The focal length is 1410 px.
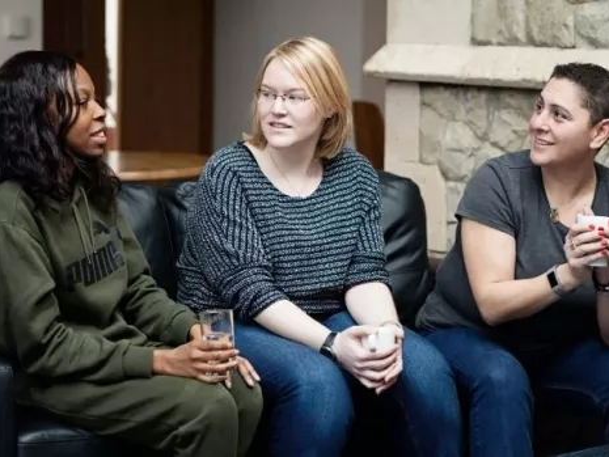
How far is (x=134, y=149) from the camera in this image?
24.6 feet

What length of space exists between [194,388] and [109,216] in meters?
0.51

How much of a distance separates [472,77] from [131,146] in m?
3.85

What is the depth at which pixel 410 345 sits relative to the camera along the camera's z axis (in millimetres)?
3027

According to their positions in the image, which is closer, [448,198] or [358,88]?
[448,198]

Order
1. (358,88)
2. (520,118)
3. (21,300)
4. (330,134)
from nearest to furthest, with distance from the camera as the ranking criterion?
(21,300) < (330,134) < (520,118) < (358,88)

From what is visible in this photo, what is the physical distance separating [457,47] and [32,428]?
186 cm

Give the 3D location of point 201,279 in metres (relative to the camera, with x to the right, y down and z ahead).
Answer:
(-0.23, 0.11, 3.15)

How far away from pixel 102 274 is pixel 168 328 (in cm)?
20

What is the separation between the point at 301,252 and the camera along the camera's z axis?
310 centimetres

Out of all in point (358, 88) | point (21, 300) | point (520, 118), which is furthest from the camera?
point (358, 88)

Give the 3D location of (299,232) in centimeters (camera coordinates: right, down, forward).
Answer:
(-1, 1, 311)

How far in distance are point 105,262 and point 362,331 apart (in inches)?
21.5

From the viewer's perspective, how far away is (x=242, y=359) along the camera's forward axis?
2.85 meters

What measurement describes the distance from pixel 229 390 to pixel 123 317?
14.4 inches

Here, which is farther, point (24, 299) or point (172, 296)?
point (172, 296)

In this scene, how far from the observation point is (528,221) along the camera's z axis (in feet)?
10.5

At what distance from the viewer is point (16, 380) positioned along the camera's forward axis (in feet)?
9.16

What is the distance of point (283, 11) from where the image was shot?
22.7 feet

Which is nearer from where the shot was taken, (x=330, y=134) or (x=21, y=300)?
(x=21, y=300)

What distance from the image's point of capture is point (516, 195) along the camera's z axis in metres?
3.19

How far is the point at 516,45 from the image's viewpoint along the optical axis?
3.90 m

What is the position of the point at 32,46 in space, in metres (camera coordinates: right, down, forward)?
(-1.15, -0.77, 5.91)
